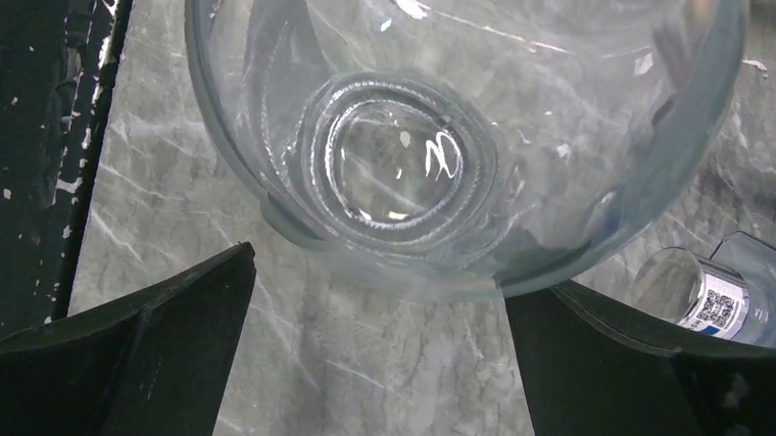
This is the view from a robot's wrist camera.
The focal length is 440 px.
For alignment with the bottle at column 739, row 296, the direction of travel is right.
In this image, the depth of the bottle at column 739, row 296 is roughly 6.2 inches.
